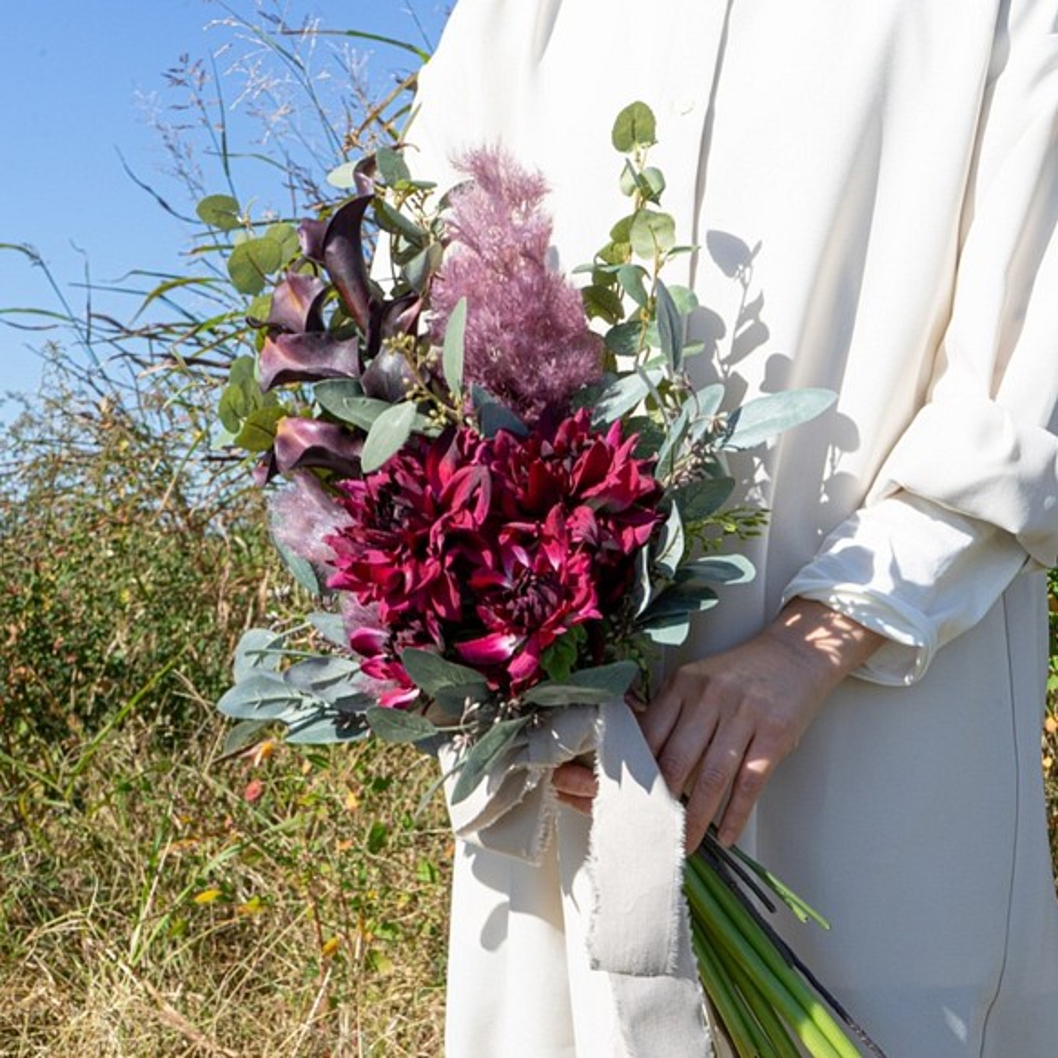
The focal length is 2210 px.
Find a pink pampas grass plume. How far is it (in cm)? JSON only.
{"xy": [512, 291], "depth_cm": 142.8}
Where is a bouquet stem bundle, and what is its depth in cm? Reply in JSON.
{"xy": [759, 964], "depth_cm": 148.3}
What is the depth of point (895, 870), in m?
1.549
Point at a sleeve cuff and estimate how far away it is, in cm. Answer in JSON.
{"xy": [881, 621], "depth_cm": 148.0}
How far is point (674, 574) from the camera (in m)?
1.414
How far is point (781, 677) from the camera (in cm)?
147.2
